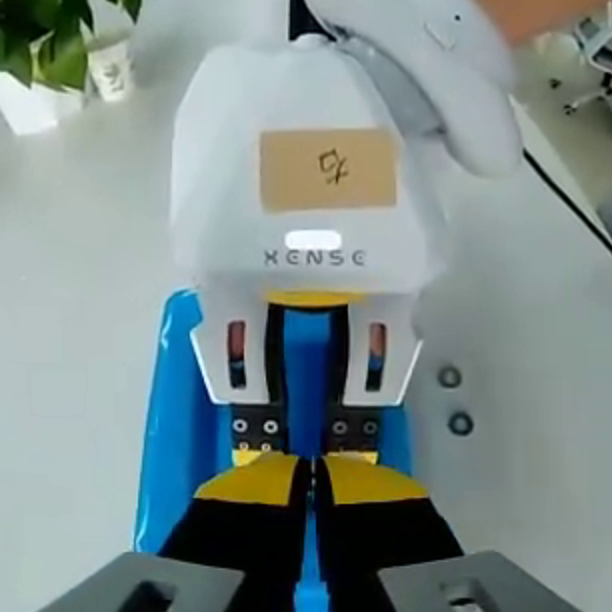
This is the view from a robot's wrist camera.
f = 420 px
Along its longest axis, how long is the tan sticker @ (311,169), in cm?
Best guess, 2.4 cm.
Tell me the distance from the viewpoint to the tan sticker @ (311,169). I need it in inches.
That's 2.9 in.
